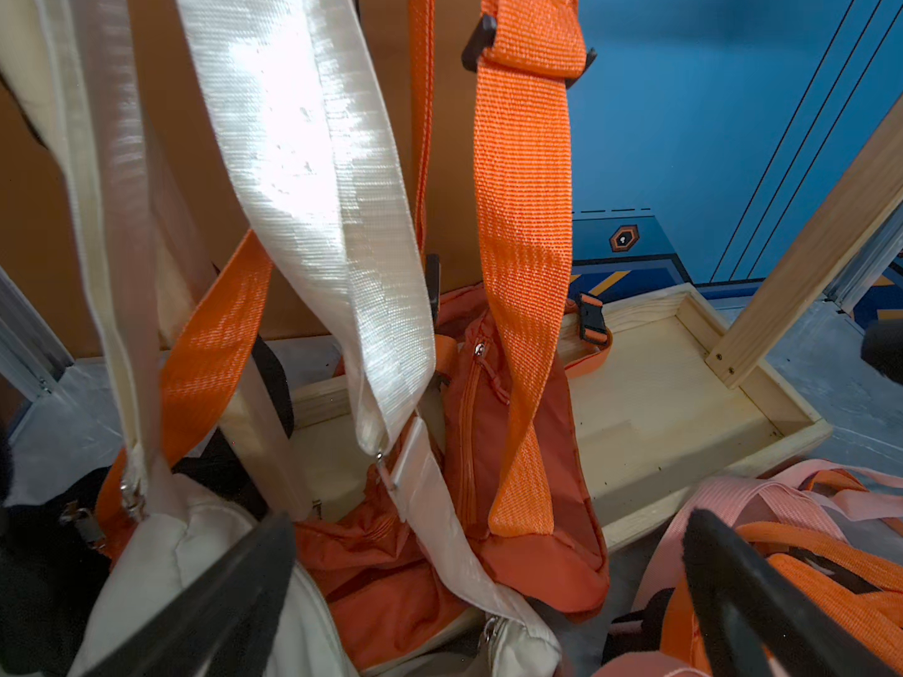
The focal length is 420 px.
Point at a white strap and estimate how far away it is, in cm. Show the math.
Location: (307, 156)
Edge pixels: (239, 202), (397, 156)
Apparent size = √((397 - 239)² + (202 - 156)²) = 165 px
Actual size ≈ 4.9 cm
Distance from the camera = focal length × actual size / apparent size = 420 × 4.9 / 165 = 12.5 cm
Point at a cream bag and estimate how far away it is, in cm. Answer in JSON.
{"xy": [192, 551], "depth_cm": 17.3}
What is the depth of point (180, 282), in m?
0.164
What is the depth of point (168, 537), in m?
0.177
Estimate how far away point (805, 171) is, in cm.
59.4
